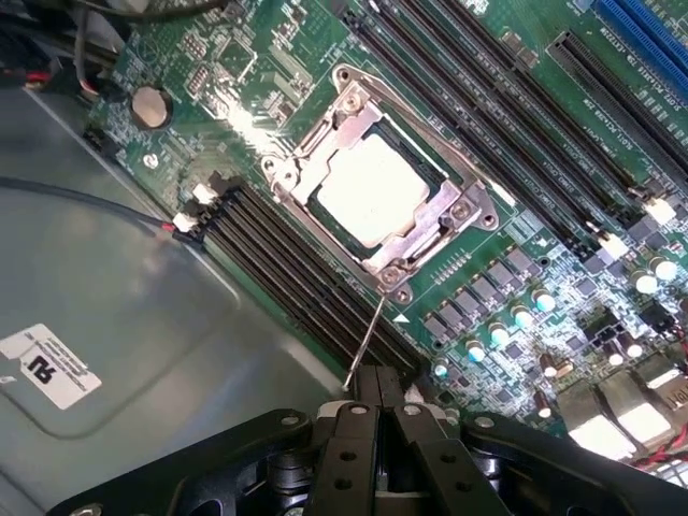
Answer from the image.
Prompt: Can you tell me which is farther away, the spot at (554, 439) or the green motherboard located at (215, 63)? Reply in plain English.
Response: The green motherboard located at (215, 63) is further.

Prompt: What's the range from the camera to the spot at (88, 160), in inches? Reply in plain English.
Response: Looks like 8.8 inches.

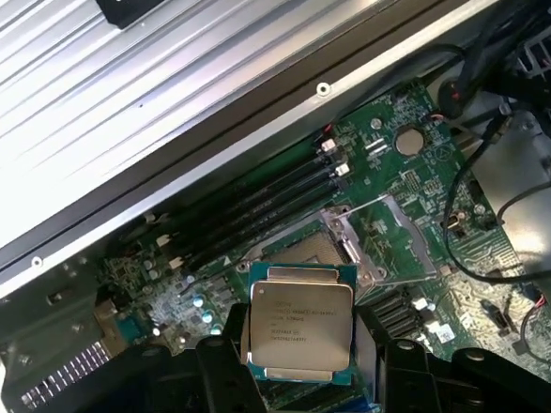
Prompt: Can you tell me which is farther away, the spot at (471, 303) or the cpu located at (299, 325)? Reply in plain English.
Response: The spot at (471, 303) is further.

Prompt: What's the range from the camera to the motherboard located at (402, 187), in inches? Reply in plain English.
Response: Looks like 11.1 inches.

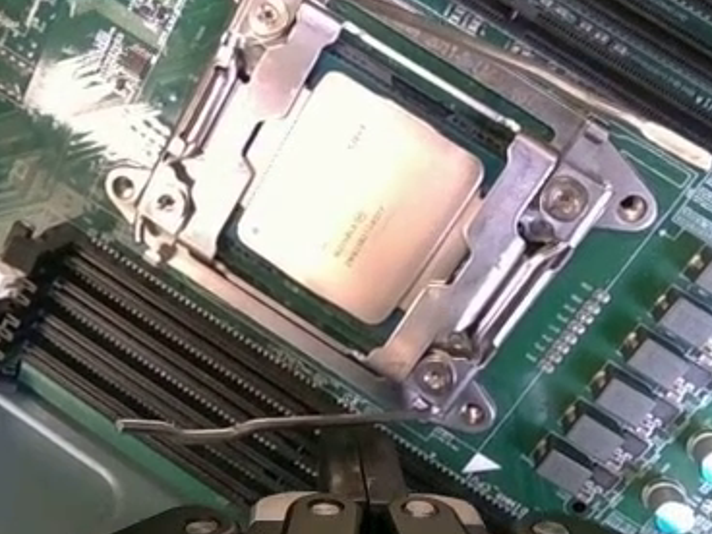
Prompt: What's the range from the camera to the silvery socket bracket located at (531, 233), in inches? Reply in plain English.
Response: Looks like 6.1 inches.

